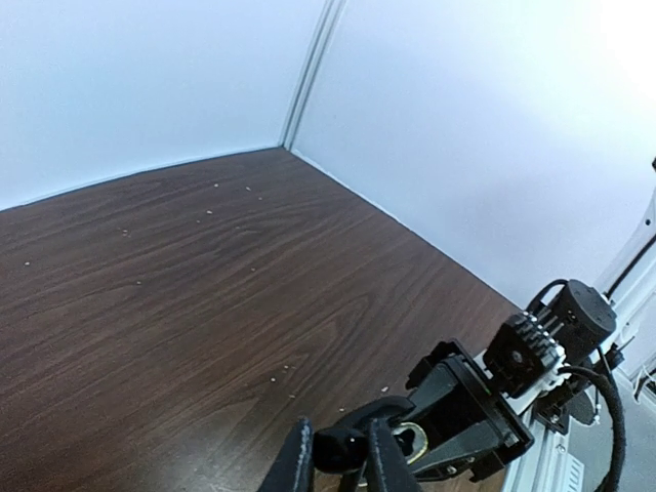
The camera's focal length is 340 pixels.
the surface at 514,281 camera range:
0.651 metres
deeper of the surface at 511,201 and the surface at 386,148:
The surface at 386,148
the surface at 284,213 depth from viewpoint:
0.572 metres
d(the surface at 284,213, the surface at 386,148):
0.297 metres
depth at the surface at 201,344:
0.328 metres
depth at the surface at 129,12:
0.357 metres
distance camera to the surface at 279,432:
0.284 metres
